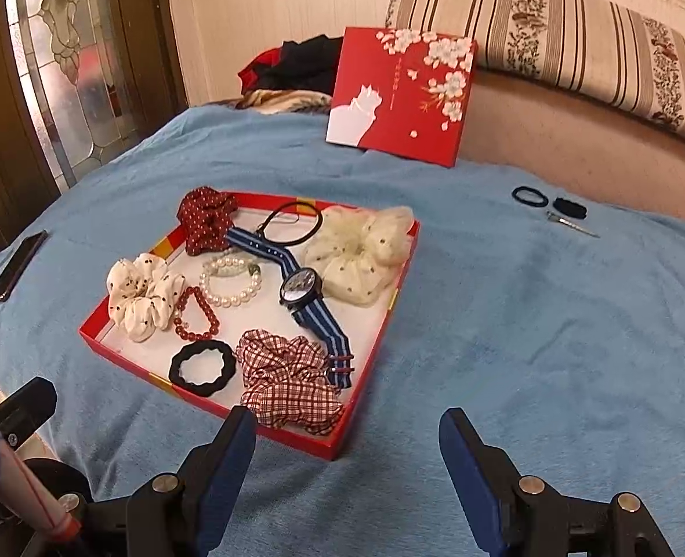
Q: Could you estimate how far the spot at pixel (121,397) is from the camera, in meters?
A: 0.249 meters
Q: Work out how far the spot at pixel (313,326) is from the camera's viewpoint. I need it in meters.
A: 0.288 meters
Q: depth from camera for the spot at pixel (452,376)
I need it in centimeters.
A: 26.2 centimeters
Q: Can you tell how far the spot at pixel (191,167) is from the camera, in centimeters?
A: 58.5 centimeters
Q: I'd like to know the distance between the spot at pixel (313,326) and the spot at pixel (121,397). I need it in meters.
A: 0.180 meters
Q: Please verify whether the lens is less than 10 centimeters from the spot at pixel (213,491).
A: yes
